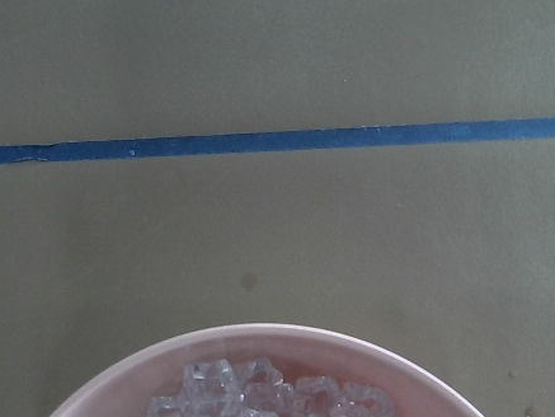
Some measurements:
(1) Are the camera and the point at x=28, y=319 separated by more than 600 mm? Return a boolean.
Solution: False
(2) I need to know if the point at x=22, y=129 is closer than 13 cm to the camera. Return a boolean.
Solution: False
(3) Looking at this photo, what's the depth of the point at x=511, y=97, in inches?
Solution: Approx. 12.5 in
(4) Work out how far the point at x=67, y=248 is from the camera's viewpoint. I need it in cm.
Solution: Approx. 30.2 cm
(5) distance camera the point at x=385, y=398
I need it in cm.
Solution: Approx. 24.8 cm
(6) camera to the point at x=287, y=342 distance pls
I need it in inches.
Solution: Approx. 8.3 in
